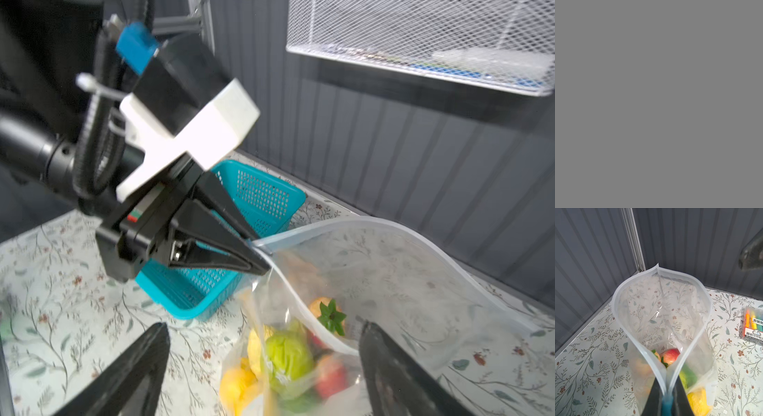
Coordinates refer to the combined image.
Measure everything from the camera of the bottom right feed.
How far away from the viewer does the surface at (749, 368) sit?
32.5 centimeters
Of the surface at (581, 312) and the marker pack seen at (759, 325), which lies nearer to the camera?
the marker pack seen at (759, 325)
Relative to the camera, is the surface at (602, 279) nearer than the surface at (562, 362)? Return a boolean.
false
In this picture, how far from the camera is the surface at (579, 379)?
38.0 centimeters
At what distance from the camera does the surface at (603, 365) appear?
39.5 centimeters
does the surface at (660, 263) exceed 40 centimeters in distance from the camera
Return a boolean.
true
